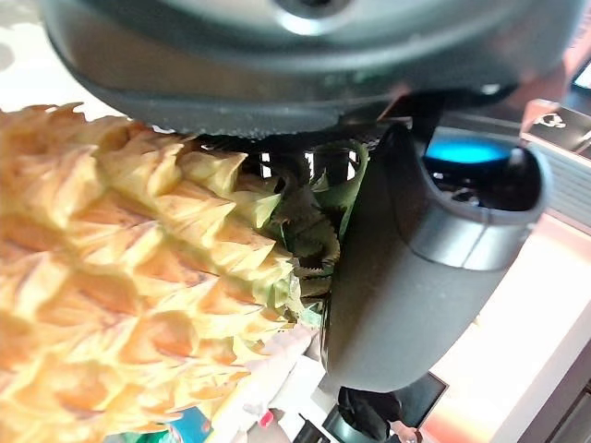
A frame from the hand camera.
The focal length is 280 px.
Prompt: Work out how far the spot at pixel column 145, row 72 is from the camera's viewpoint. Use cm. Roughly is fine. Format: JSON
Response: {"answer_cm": 5}

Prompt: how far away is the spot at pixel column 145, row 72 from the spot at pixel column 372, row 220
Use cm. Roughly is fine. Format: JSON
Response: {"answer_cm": 5}

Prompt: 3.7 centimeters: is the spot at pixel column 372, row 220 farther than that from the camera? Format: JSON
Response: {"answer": true}

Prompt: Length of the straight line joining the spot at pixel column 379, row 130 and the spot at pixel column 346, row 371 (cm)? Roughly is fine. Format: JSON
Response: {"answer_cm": 7}

